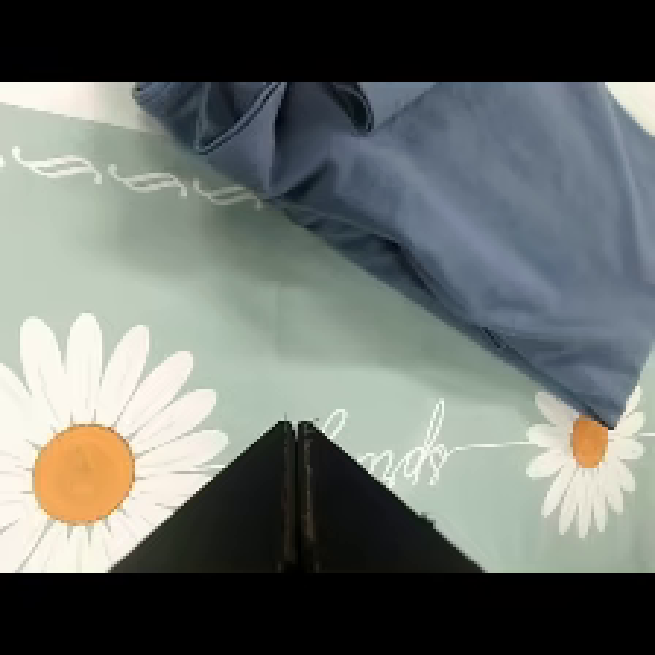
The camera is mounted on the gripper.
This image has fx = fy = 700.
The depth of point [95, 141] is 26.2 cm.
Point [571, 554] is at a depth of 43.2 cm.
Point [337, 226] has a depth from the camera of 32.5 cm.
Measured from the camera, point [521, 311] is 36.5 cm away.
